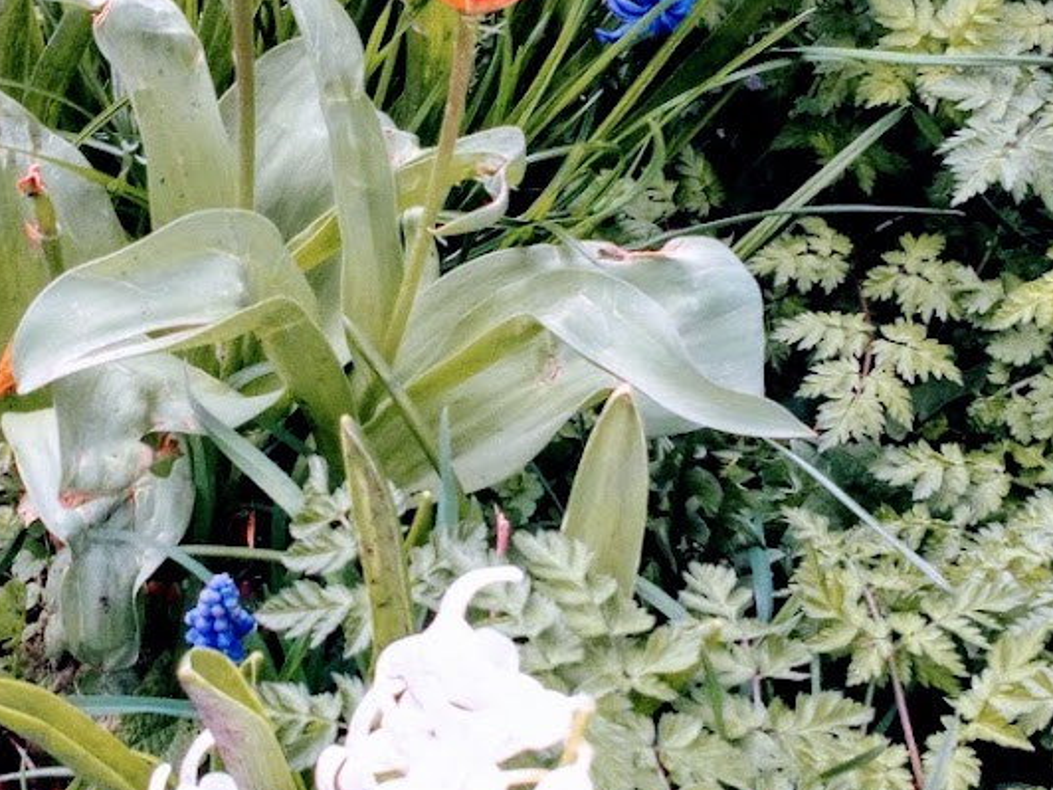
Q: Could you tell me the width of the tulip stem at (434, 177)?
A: 0.6 centimeters.
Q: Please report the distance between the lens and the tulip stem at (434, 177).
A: 60.4 centimeters.
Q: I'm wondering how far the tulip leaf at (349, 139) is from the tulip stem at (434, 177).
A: 2.6 centimeters.
